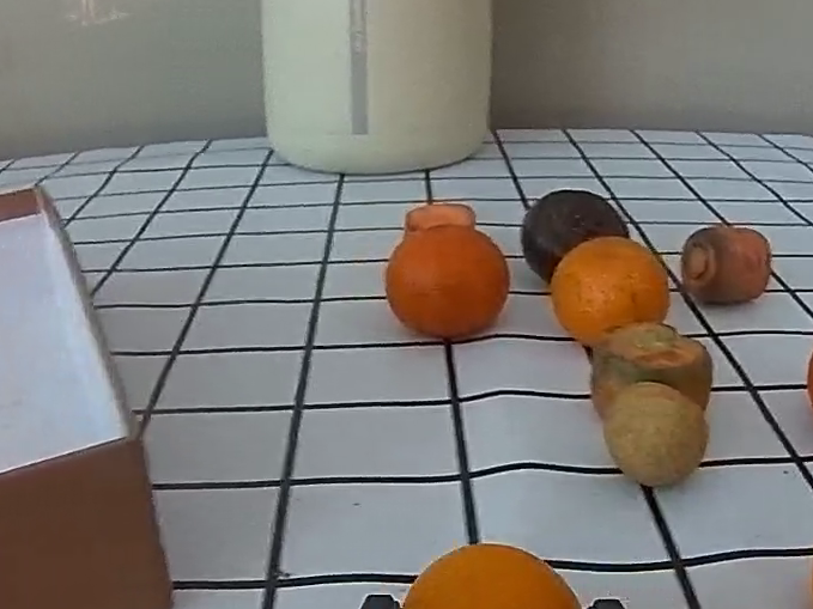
**Would the small tan round fruit at pixel column 651, row 428 lead if the dark round fruit at pixel column 565, row 218 and the small tan round fruit at pixel column 651, row 428 got reeled in toward the camera together?**
Yes.

**If a sensor reports each object's distance from the lens in meters, which reading would be lower, the small tan round fruit at pixel column 651, row 428 or the dark round fruit at pixel column 565, row 218?**
The small tan round fruit.

